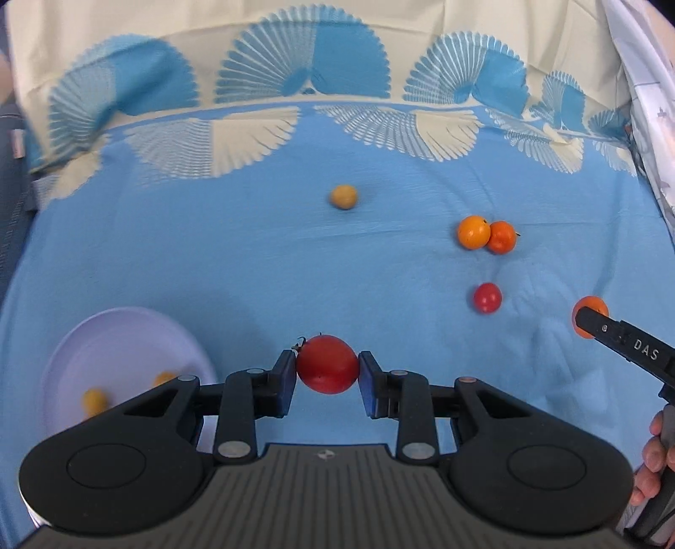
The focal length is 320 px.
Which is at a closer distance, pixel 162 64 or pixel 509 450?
pixel 509 450

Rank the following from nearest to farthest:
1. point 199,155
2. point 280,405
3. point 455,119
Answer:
1. point 280,405
2. point 199,155
3. point 455,119

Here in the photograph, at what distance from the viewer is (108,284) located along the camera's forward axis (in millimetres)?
271

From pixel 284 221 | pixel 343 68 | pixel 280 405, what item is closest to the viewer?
pixel 280 405

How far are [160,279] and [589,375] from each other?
46.9cm

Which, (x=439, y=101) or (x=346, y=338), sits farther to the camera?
(x=439, y=101)

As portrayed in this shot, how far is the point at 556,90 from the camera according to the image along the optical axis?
44.5 centimetres

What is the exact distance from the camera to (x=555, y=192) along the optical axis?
38.8 centimetres

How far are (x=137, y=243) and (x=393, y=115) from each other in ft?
1.268

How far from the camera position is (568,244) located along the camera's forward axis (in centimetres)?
34.0

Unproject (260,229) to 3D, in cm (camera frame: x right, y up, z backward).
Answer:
(-7.2, 5.5, -31.5)

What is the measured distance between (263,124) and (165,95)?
159mm

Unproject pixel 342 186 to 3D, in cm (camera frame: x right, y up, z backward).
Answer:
(1.3, 10.3, -32.3)

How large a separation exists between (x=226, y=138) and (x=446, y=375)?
381 mm

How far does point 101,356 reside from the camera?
22.9cm

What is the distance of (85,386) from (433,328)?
332mm

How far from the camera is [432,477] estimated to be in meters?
0.051

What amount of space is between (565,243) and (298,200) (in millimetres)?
362

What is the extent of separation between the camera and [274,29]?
321mm

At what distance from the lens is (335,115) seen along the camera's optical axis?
0.400 metres

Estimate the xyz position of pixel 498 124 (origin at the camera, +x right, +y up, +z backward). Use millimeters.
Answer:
(286, 270, -430)

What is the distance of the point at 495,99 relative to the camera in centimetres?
44.3

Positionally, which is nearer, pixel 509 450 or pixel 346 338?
pixel 509 450
